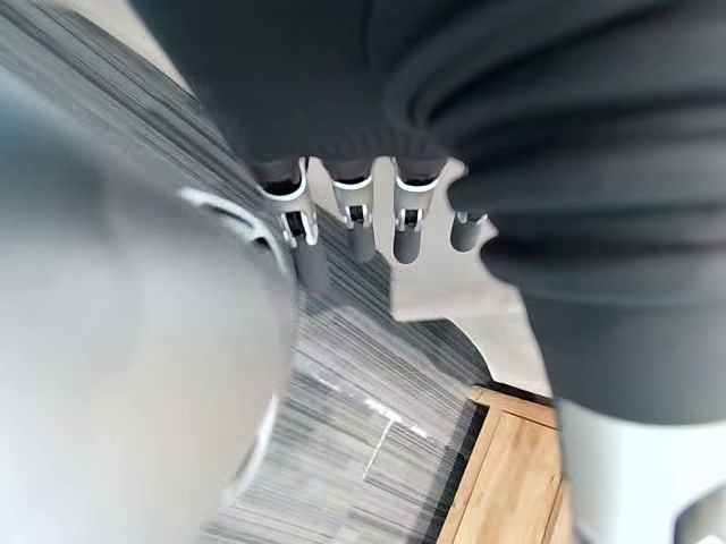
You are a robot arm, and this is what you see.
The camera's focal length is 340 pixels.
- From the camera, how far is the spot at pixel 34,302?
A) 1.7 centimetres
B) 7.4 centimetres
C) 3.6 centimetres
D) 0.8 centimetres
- B)
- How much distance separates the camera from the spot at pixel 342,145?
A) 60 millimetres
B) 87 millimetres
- B)
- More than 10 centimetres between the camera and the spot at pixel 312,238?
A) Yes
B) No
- A)
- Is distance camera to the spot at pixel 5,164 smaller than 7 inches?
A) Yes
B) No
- A)
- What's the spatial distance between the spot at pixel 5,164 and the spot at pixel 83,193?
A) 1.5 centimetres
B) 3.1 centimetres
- A)
